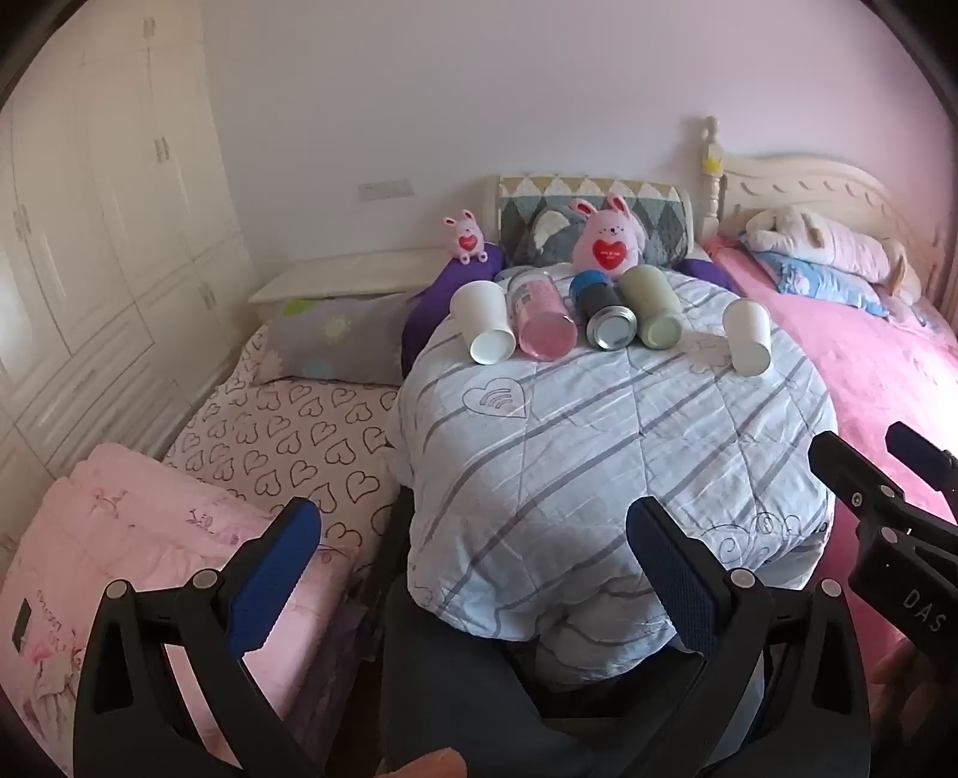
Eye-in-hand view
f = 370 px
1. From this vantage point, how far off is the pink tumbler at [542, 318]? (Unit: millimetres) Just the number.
384
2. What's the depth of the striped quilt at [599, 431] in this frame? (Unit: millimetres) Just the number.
319
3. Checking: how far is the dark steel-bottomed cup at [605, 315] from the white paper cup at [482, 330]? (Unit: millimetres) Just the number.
140
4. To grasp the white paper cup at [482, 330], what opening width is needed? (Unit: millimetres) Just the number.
57
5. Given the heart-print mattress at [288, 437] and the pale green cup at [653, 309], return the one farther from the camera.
heart-print mattress
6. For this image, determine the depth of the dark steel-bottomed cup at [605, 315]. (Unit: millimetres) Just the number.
389
